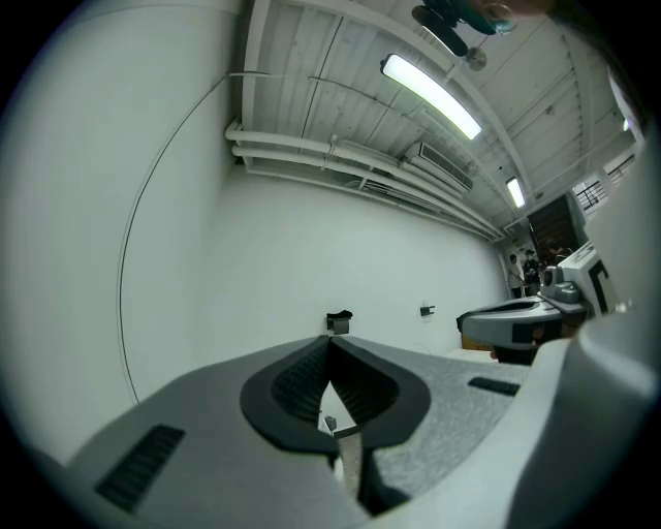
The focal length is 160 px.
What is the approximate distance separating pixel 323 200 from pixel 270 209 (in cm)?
60.8

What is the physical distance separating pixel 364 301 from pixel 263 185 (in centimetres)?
159.0

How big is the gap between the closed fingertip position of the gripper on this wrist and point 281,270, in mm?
1239

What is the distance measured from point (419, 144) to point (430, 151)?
0.160 meters

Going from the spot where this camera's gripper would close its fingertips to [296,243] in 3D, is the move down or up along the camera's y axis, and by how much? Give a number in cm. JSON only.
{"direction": "up", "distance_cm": 22.5}

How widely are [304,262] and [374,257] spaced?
764 millimetres

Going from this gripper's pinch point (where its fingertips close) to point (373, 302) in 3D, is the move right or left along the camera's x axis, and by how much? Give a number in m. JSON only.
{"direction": "right", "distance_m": 0.419}

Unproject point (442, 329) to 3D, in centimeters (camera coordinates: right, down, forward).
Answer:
(143.8, 85.5, 163.5)

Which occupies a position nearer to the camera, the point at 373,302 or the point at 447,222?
the point at 373,302

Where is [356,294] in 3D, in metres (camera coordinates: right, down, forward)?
(0.257, 0.309, 1.422)

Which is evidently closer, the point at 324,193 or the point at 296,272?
the point at 296,272

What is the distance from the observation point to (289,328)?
1140mm

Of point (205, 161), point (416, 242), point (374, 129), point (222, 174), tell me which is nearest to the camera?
point (205, 161)

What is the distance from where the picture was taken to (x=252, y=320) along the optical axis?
3.504 feet

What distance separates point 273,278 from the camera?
1.233 meters

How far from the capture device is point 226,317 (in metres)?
1.010

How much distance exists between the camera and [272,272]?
124.6 centimetres

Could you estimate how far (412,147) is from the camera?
151.6cm

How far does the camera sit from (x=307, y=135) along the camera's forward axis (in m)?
1.480

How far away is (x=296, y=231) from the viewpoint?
1454mm

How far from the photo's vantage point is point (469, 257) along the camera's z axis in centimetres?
247.7

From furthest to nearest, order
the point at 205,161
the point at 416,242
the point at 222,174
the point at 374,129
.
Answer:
the point at 416,242 > the point at 374,129 > the point at 222,174 > the point at 205,161

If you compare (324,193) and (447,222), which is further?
(447,222)

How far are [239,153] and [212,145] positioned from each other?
0.333 metres

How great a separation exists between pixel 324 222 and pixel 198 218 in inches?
44.77

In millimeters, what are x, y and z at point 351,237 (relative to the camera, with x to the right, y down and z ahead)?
(240, -266, 1645)

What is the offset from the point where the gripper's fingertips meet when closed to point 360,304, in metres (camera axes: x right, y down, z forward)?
(0.286, 0.341, 1.292)
